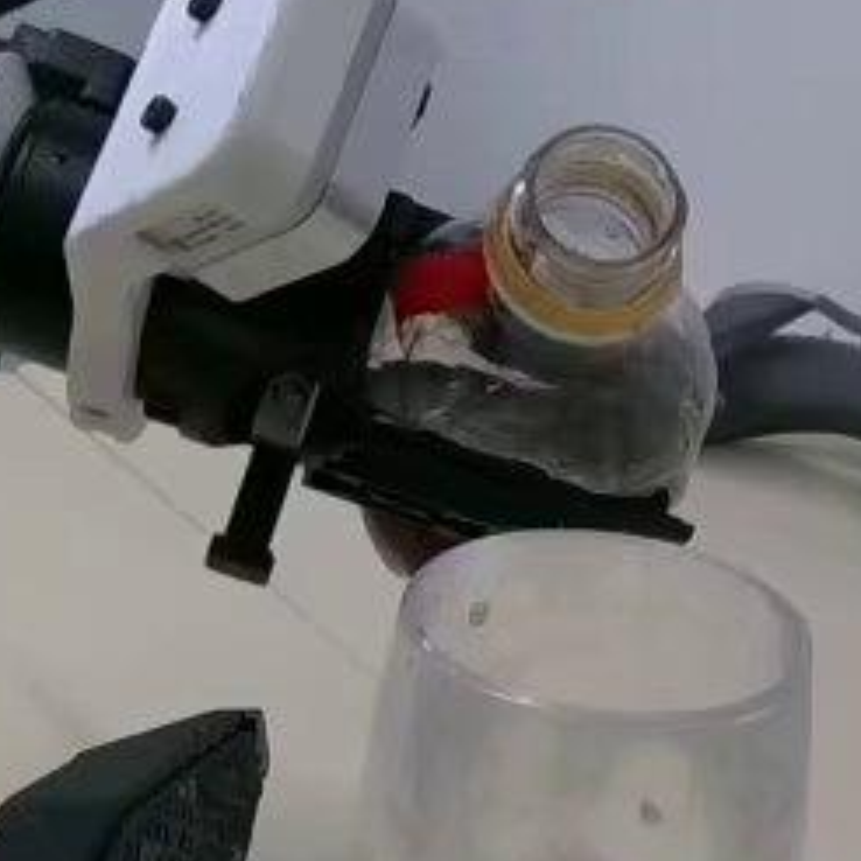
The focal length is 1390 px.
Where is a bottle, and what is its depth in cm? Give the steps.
Position in the image: (547, 341)
Edges: (517, 459), (627, 130)
Apparent size = √((627 − 517)² + (459 − 130)²) = 347 px
Real size ≈ 5.9 cm
Distance = focal length × real size / apparent size = 1390 × 5.9 / 347 = 23.6 cm
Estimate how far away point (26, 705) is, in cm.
44.4
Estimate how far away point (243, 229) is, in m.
0.207
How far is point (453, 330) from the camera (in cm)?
23.7
